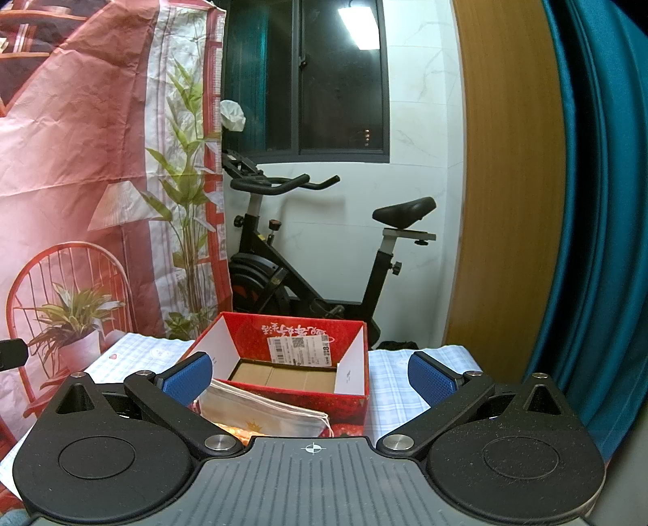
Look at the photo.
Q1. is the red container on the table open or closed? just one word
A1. open

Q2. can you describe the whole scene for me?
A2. a black gripper with blue pads is in front of a table covered in a light checked cloth, with a red box sitting on it. behind that there's a black stationary bike by a white tiled wall with a dark window. a printed sheet showing plants and a chair hangs on the left, and there's a teal drape on the right.

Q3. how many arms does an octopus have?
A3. an octopus has eight arms.

Q4. Measure the straight-line distance from the point at column 350, row 80 to the exercise bike located at column 291, row 275.
A4. 108cm

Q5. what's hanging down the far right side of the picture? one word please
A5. curtain

Q6. Find the distance between the red box located at column 292, row 356 and the camera.
A6. 64cm

Q7. Give an estimate of the distance between the red box located at column 292, row 356 and the point at column 152, row 321.
A7. 55cm

